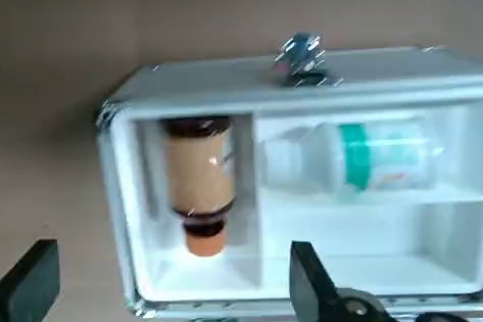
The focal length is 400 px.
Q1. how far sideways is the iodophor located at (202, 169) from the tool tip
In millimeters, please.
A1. right: 10

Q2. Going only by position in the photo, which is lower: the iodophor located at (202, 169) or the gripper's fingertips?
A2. the gripper's fingertips

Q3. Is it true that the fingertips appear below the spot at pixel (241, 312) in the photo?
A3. no

